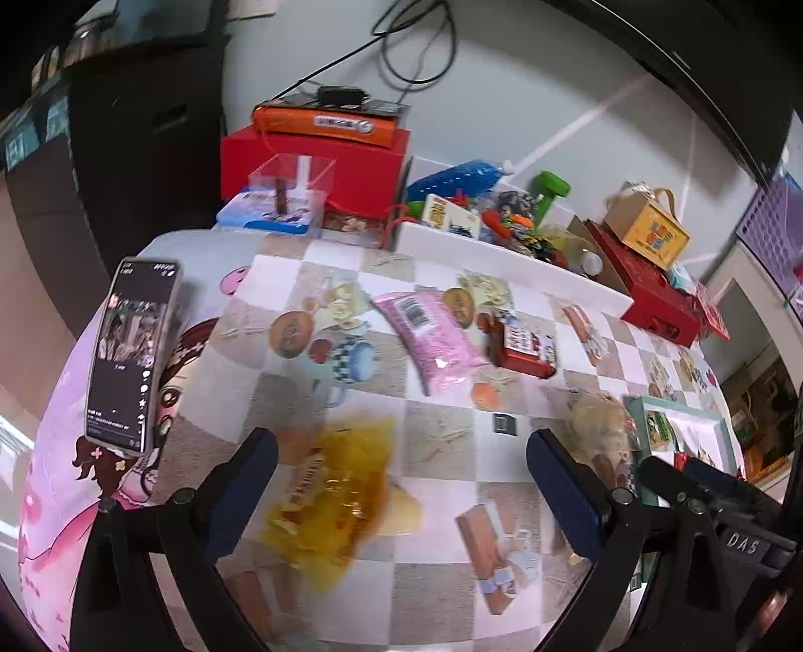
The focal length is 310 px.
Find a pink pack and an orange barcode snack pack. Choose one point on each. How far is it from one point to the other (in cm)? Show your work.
Pink pack: pixel (444, 356), depth ≈ 25.1 cm
Orange barcode snack pack: pixel (330, 508), depth ≈ 14.9 cm
Offset across the image ≈ 10.9 cm
Depth offset = 25.1 − 14.9 = 10.2 cm
Distance = √(offset across the image² + depth offset²) = √(10.9² + 10.2²) = 14.9 cm
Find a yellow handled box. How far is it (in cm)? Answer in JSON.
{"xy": [651, 229], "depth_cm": 49.1}
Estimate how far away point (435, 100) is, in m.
0.456
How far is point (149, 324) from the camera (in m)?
0.183
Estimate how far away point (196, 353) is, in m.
0.225
